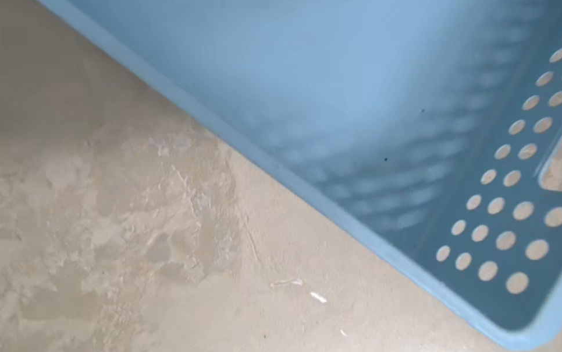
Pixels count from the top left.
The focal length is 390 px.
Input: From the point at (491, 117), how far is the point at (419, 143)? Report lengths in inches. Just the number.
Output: 2
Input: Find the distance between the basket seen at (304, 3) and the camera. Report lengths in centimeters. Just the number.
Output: 21
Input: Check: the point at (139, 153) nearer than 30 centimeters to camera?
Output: Yes
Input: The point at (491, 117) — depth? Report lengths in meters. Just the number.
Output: 0.22
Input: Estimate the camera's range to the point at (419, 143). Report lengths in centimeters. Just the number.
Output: 22
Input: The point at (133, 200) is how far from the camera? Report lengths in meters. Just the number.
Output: 0.20
